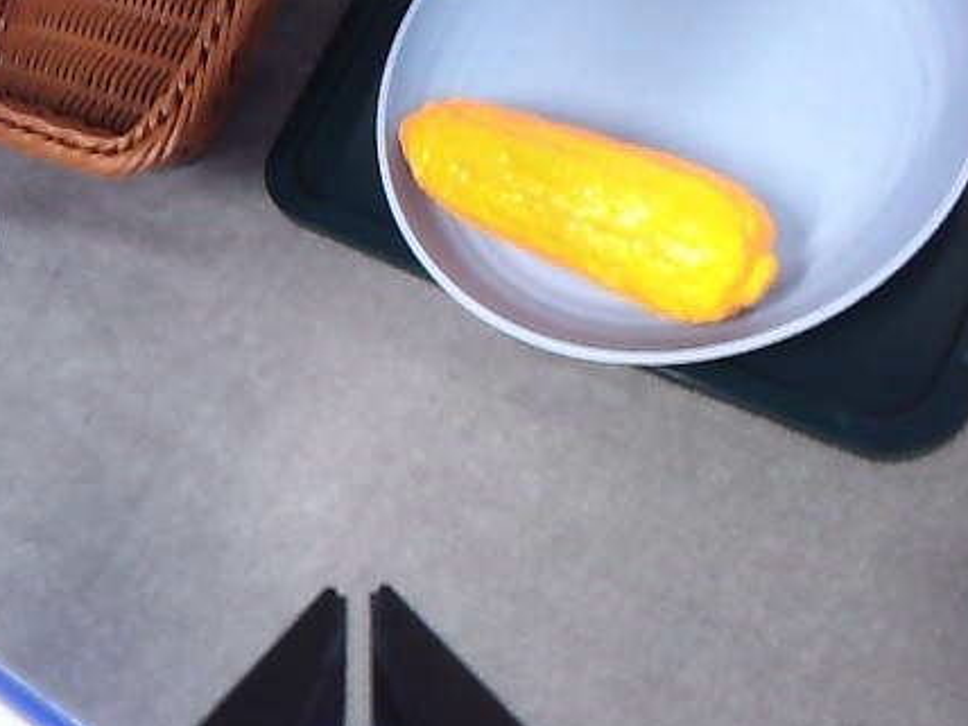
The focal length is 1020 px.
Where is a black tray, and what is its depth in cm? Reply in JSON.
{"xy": [885, 381], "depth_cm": 31.6}
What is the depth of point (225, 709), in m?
0.089
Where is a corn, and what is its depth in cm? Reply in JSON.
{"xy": [638, 218], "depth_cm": 31.2}
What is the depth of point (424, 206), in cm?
36.5
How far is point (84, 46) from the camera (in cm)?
46.1
